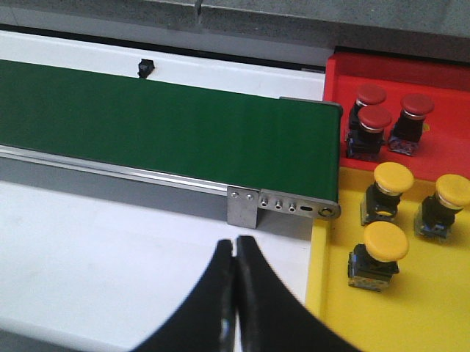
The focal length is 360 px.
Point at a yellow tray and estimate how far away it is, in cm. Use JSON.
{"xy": [421, 313], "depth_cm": 34.7}
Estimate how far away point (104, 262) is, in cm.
38.5
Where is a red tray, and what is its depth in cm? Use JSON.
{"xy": [443, 153], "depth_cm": 48.5}
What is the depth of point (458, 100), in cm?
55.9
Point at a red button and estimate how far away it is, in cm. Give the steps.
Location: (418, 104)
Opposite edges: (402, 104), (433, 104)
Span in pixels = 433 - 402 = 31 px
Actual span ≈ 3.5 cm
Depth = focal length × actual span / span in pixels = 360 × 3.5 / 31 = 40.6 cm
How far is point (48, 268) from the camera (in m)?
0.38
